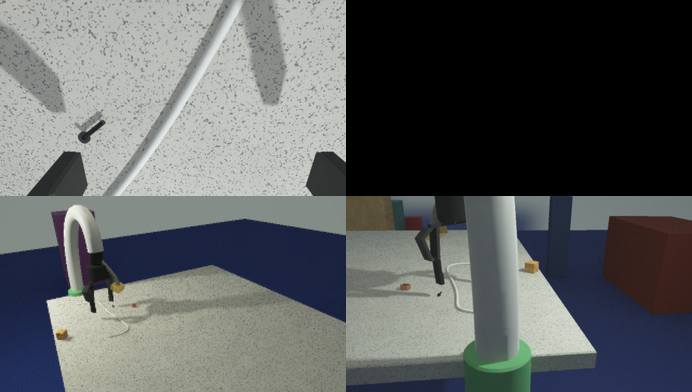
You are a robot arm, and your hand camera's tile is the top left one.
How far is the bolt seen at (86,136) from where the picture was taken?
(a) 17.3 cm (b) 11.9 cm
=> (b)
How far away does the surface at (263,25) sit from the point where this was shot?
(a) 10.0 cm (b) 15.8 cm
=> (a)
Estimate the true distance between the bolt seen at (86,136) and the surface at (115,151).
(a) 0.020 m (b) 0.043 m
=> (a)
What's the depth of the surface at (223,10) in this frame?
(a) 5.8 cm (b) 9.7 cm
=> (b)
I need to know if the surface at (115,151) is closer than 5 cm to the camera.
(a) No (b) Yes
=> (a)
